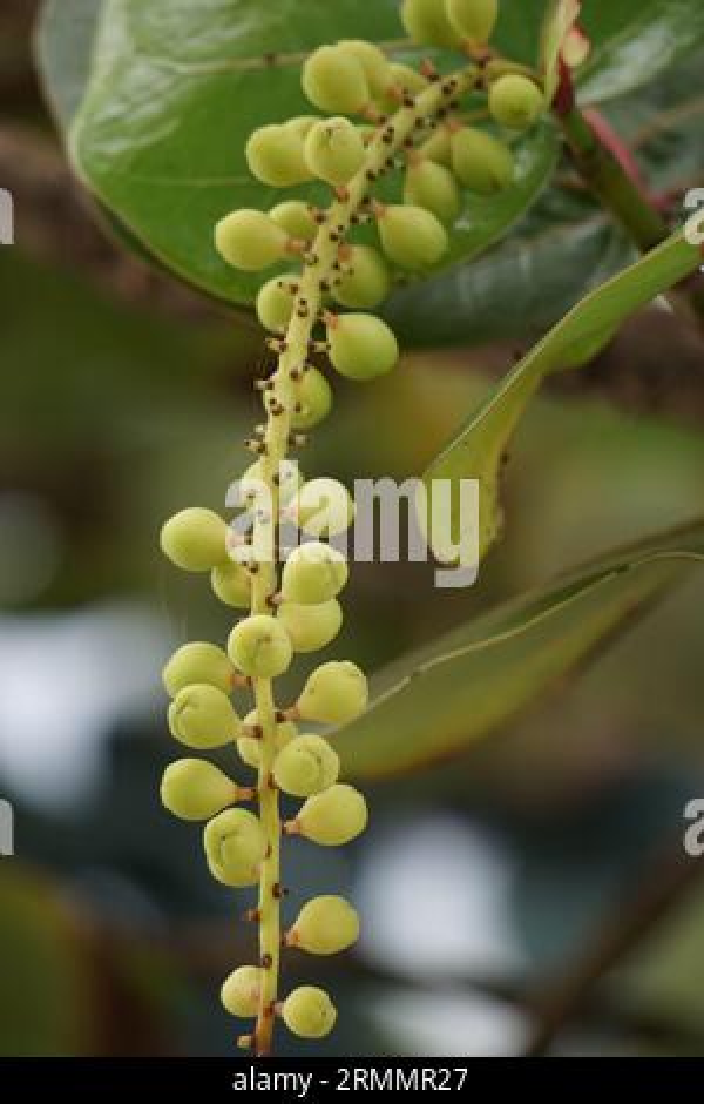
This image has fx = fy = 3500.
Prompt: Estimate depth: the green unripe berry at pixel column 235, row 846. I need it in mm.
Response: 634 mm

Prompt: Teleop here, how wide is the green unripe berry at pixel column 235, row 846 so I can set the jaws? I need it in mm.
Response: 11 mm

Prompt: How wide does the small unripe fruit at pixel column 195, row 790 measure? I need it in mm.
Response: 11 mm

